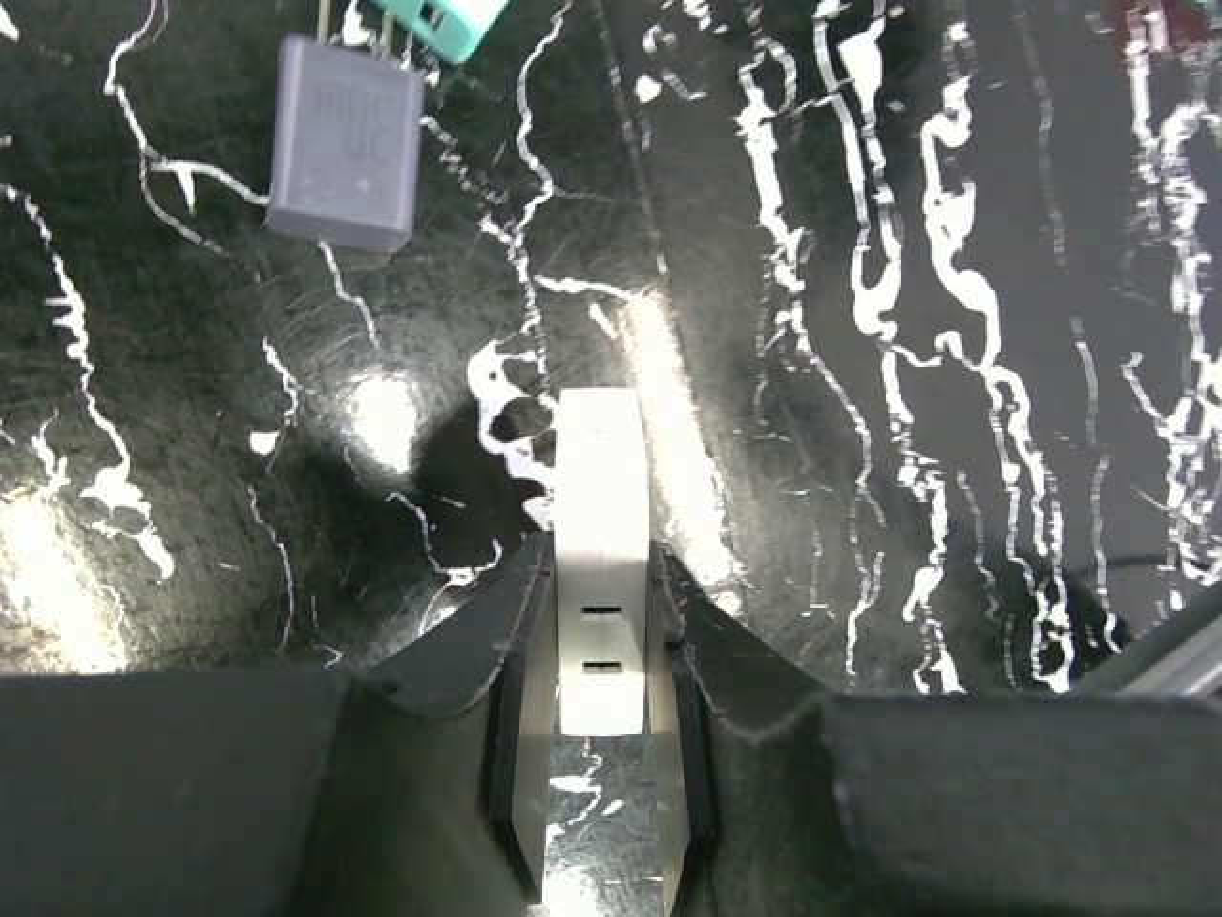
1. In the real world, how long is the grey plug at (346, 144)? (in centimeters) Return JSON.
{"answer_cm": 3.9}
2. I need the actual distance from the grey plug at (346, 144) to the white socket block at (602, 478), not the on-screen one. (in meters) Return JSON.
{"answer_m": 0.085}
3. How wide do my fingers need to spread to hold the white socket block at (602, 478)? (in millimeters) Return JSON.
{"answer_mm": 16}
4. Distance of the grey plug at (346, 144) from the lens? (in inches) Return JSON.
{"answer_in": 5.8}
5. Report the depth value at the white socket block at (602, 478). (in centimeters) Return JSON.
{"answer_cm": 12.9}
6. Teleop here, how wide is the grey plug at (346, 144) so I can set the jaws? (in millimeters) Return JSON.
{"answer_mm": 27}
